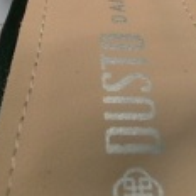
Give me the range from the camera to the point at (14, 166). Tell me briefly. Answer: Maybe 5.7 centimeters.
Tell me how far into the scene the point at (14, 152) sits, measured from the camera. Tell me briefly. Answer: Approximately 5.9 centimeters.
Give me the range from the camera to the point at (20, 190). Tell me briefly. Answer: Close to 5.5 centimeters.
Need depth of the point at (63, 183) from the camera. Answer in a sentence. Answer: The point at (63, 183) sits about 5.5 centimeters away.
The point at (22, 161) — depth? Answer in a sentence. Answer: It's roughly 5.8 centimeters from the lens.
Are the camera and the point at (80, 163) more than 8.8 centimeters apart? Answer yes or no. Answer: no
